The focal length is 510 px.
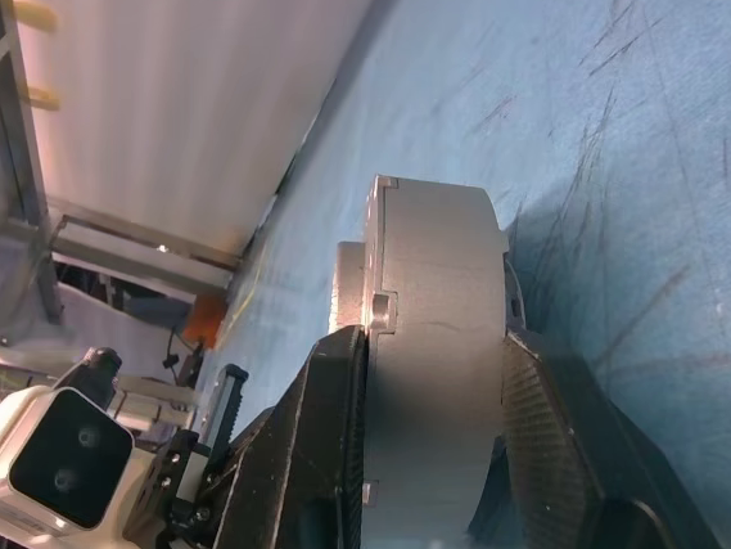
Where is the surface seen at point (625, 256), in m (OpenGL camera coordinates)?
(0.063, 0.004, -0.121)

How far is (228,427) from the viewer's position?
0.746 feet

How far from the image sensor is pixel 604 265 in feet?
0.414

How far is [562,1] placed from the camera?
0.189m

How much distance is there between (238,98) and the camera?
0.821 metres

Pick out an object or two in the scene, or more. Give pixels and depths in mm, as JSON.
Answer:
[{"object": "grey metal motor housing", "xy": [436, 363], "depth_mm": 92}]

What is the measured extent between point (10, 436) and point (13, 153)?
94.8 centimetres

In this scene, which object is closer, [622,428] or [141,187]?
[622,428]

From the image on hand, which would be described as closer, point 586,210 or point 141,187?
point 586,210

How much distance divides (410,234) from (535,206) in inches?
2.90

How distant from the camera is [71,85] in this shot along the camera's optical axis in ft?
2.826

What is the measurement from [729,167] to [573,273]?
44 mm

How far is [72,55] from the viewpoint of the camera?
815mm

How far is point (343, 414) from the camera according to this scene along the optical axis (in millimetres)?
71

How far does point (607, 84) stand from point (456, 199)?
0.072 m

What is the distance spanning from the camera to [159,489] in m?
0.198

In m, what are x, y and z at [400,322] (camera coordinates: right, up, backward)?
(0.007, -0.009, -0.095)

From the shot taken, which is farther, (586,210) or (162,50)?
(162,50)
